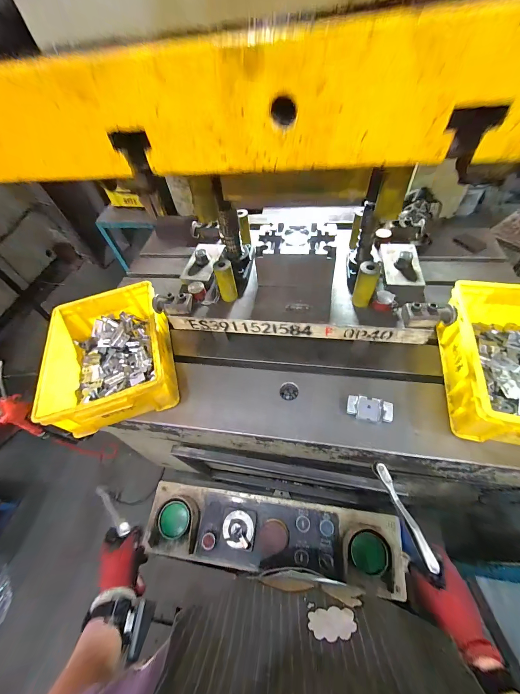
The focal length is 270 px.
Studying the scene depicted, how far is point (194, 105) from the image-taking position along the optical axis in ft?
0.75

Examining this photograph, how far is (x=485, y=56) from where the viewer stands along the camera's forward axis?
18.4cm

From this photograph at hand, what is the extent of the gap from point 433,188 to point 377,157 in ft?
2.80

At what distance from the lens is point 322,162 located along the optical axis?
0.25m

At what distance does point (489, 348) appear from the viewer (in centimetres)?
61.0

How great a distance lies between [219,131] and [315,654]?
0.47 metres

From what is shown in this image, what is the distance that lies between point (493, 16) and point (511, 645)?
165.5cm

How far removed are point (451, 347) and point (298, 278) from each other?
39.4 cm

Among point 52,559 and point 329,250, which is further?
point 52,559

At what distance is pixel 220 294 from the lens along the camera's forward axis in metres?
0.65

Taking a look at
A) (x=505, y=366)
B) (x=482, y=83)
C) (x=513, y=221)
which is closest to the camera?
(x=482, y=83)

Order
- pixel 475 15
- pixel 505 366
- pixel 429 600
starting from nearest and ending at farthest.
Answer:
1. pixel 475 15
2. pixel 429 600
3. pixel 505 366

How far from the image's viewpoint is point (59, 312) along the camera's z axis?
2.337 ft

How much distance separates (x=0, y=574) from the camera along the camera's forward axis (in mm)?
1322

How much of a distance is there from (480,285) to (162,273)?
3.492 feet

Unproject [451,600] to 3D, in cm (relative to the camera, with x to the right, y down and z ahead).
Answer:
(28.1, 37.2, 39.3)

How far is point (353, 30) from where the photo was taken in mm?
183

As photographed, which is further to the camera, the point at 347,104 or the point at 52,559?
the point at 52,559

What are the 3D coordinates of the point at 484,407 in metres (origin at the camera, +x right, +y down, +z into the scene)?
(0.392, 0.106, 0.469)

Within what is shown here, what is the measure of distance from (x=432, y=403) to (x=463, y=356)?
11.8 centimetres

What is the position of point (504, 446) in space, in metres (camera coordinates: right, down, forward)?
(0.509, 0.208, 0.558)

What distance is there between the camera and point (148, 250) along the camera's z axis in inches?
42.67

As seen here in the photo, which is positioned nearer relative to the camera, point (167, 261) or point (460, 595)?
point (460, 595)
